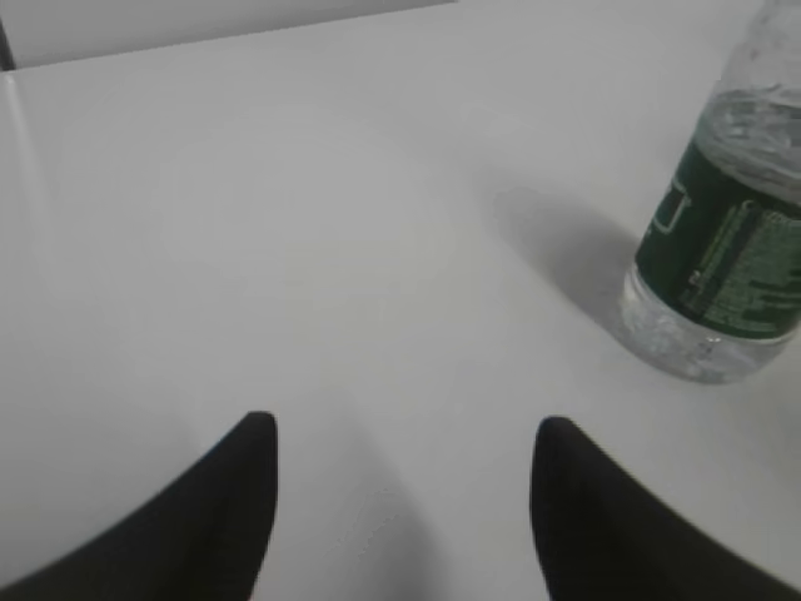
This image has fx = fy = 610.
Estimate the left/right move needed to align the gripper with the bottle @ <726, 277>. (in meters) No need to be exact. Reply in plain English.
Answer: For the bottle @ <726, 277>: 0.10 m right.
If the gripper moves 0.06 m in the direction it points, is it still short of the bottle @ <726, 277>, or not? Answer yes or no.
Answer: Yes.
